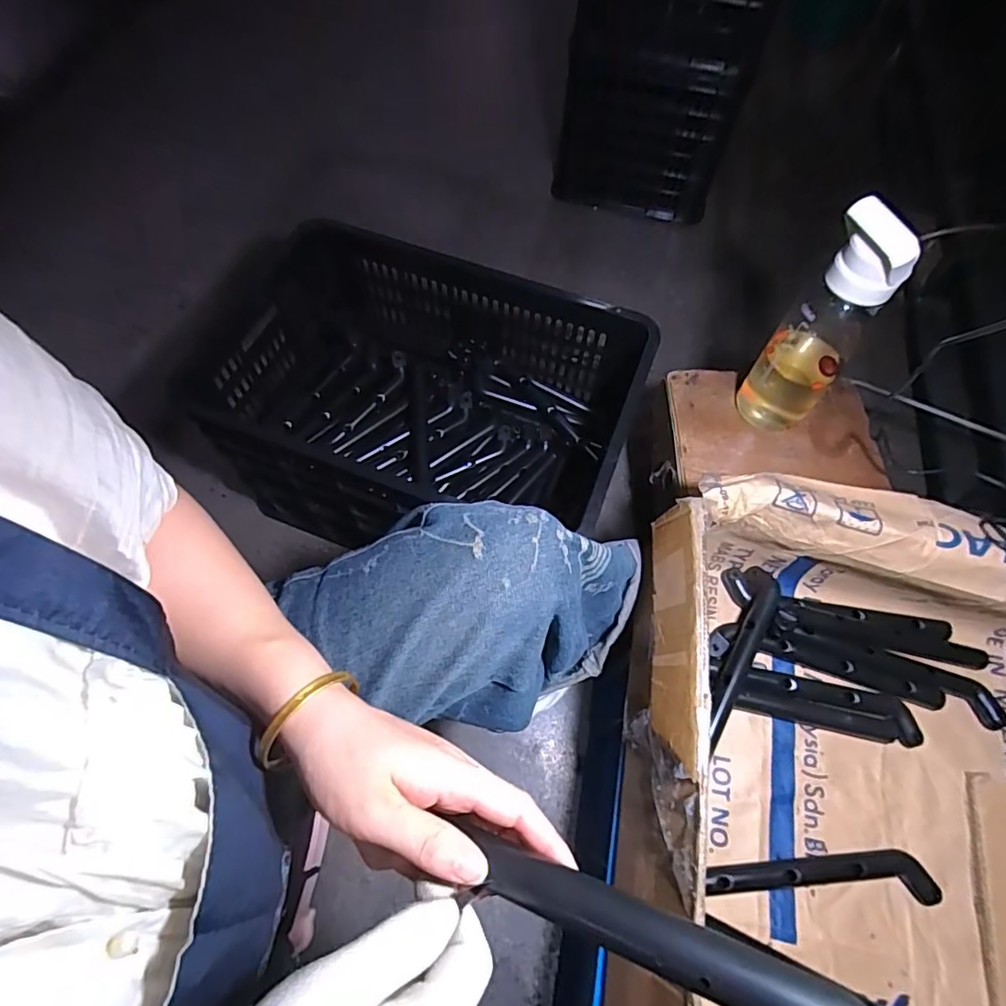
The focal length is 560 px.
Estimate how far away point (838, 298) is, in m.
0.60
